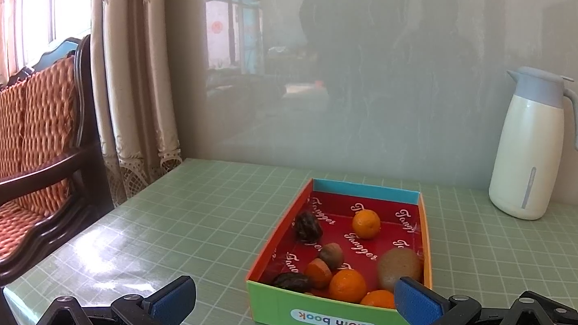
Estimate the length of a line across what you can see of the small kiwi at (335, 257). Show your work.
True size: about 2.9 cm
Edges: (323, 246), (342, 264)
Size in the image = sqrt((342 - 323)^2 + (264 - 246)^2) = 26 px
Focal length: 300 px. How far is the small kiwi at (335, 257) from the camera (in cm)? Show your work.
Depth = focal length * true size / size in the image = 300 * 2.9 / 26 = 33.5 cm
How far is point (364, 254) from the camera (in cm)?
37.2
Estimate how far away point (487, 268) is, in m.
0.331
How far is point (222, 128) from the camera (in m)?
0.687
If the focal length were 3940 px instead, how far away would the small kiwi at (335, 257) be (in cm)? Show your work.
Depth = focal length * true size / size in the image = 3940 * 2.9 / 26 = 439.5 cm
